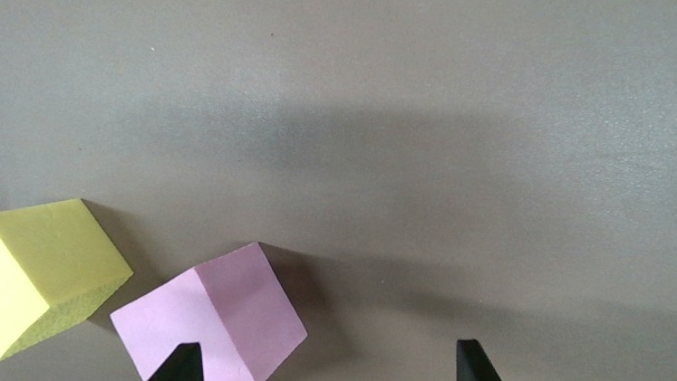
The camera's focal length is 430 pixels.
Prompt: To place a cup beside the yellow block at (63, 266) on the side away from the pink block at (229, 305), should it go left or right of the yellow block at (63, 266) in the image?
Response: left

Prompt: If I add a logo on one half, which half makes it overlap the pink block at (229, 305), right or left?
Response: left

